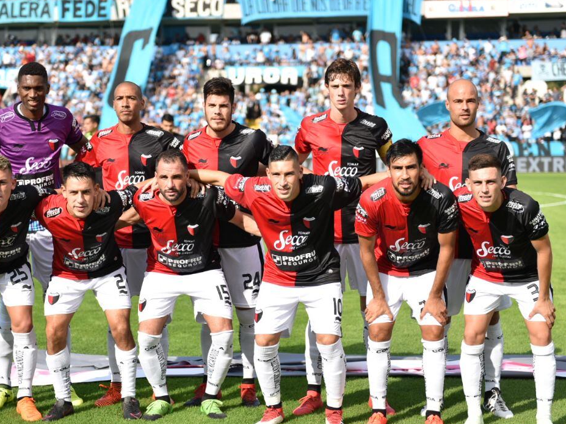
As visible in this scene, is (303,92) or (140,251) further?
(303,92)

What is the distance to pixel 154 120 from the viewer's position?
38.6m

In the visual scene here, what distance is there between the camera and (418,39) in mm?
45971

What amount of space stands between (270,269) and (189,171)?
1.10 meters

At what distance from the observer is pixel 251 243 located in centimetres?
659

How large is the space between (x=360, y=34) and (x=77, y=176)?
40.3m

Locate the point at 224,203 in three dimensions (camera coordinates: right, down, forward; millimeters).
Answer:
(-475, -70, 6178)

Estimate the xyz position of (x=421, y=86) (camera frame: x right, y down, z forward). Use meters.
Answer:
(7.27, -6.58, 40.22)

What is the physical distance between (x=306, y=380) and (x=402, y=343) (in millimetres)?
1614

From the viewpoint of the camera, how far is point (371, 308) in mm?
5817

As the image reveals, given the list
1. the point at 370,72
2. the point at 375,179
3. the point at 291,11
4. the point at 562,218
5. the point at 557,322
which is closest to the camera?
the point at 375,179

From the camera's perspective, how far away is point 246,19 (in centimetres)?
4505

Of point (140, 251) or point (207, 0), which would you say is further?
point (207, 0)

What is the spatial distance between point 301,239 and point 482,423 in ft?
6.28

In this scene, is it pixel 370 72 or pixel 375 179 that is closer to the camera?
pixel 375 179

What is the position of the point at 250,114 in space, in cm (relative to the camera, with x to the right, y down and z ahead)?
(-170, -501, 3888)

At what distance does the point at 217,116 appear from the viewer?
20.6ft

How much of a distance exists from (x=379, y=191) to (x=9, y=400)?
3.62 metres

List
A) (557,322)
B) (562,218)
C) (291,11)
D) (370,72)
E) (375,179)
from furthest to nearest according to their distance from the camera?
(291,11)
(370,72)
(562,218)
(557,322)
(375,179)

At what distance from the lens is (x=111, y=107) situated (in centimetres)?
3430

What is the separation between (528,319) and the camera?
18.8ft

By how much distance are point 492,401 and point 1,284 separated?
413 centimetres

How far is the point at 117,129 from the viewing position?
266 inches
